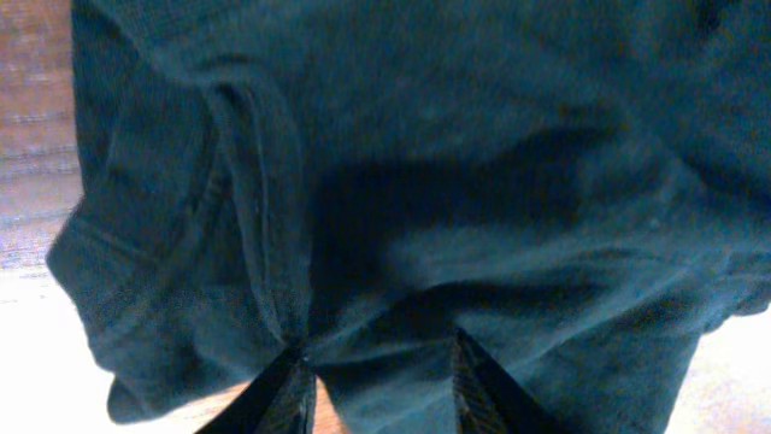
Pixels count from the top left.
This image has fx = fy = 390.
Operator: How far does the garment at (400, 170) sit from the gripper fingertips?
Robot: 5 centimeters
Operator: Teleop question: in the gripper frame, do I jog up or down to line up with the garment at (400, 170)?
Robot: up
